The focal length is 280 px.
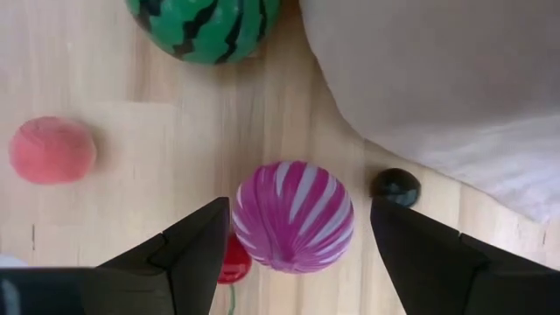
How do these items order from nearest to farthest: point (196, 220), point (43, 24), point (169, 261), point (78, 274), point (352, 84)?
point (78, 274), point (169, 261), point (196, 220), point (352, 84), point (43, 24)

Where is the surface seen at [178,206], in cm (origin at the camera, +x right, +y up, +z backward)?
(-5.4, -2.5, -15.3)

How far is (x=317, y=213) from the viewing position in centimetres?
11.4

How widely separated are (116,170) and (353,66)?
0.418 ft

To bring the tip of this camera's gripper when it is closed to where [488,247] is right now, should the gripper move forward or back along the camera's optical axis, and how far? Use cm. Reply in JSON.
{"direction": "back", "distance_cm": 4.1}

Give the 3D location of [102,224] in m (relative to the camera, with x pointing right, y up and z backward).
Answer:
(-0.094, -0.034, -0.150)

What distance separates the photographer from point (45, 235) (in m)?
0.148

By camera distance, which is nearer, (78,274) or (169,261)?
(78,274)

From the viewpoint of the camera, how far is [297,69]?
0.499ft

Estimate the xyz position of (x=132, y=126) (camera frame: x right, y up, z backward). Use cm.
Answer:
(-7.6, 1.7, -14.7)

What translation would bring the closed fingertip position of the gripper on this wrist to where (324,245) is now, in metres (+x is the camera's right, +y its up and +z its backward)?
(0.008, -0.016, -0.006)

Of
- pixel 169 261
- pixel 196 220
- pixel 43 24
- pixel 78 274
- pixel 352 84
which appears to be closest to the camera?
pixel 78 274

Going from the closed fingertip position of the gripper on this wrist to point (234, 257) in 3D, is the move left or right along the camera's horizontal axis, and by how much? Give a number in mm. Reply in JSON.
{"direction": "left", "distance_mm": 32}

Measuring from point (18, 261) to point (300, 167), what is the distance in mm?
156

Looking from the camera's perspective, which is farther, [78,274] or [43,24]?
[43,24]

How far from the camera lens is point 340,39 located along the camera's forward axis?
0.104 m

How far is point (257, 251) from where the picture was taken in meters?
0.118

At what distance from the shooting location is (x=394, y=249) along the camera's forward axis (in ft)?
0.298

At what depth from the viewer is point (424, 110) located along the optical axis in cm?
9.4

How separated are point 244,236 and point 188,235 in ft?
0.164

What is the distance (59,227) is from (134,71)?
9.1cm

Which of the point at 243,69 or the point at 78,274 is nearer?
the point at 78,274

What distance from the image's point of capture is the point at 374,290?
0.546 ft

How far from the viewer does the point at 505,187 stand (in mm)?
153

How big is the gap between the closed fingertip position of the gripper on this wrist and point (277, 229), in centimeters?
1.5

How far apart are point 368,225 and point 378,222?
0.212 feet

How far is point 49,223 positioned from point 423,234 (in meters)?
0.175
